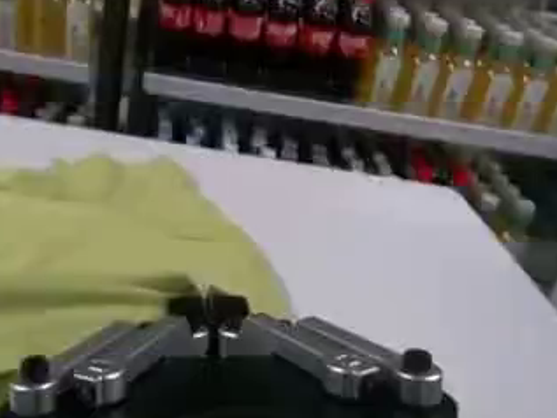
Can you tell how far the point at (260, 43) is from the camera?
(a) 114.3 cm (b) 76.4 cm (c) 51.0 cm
a
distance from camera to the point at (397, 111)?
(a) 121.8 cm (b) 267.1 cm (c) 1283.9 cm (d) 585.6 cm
a
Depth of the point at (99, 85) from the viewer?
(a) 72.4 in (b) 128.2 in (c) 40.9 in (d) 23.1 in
c
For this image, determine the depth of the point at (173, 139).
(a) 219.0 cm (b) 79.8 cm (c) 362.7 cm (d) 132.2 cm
d
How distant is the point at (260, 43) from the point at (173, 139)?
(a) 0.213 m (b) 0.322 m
b
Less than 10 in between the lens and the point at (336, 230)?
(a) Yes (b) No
b
